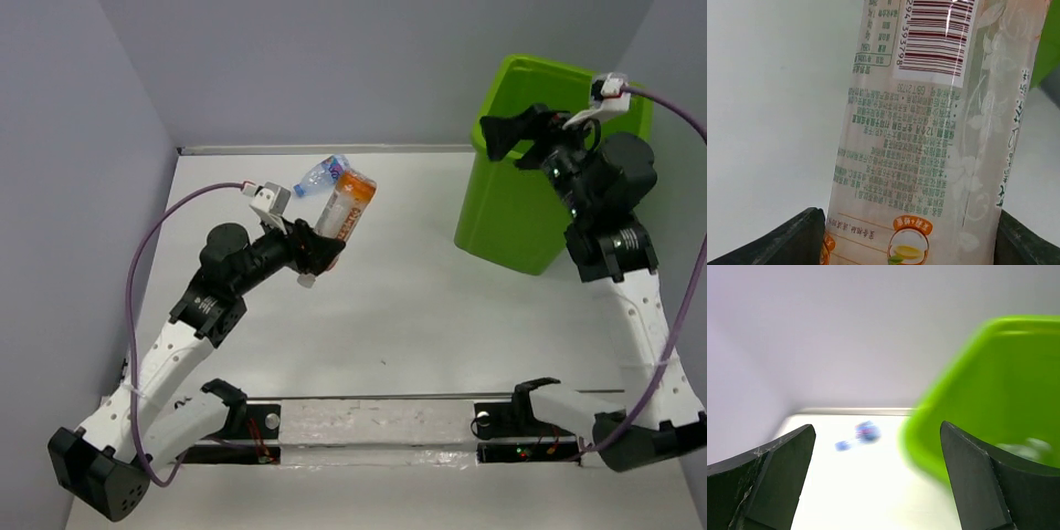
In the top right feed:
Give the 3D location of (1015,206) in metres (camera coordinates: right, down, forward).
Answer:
(0.204, 0.114, 0.558)

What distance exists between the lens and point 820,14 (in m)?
0.64

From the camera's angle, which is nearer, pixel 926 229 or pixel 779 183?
pixel 926 229

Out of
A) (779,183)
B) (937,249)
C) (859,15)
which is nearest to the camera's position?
(937,249)

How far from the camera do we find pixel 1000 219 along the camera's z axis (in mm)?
119

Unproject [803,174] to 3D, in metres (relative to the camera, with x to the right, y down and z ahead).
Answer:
(-0.096, 0.051, 0.467)

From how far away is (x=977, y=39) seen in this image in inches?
4.37

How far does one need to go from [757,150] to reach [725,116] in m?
0.06

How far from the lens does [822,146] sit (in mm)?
499

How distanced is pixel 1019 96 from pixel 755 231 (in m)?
0.36

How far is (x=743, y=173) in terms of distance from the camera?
0.44m

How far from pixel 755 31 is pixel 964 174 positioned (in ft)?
1.74

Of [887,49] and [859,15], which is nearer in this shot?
[887,49]

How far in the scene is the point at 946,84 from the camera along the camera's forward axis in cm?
11.0

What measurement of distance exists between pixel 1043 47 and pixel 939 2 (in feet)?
1.54

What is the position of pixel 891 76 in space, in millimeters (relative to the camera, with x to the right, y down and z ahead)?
(3, -16, 115)

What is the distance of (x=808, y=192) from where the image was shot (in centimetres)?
45.5

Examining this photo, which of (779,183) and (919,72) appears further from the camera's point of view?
(779,183)

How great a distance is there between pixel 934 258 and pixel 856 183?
32mm

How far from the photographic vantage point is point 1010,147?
11.7cm

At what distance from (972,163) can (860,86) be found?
0.04 meters

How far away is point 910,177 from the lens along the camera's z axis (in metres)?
0.11

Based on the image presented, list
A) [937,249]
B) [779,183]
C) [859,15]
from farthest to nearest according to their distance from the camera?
1. [859,15]
2. [779,183]
3. [937,249]
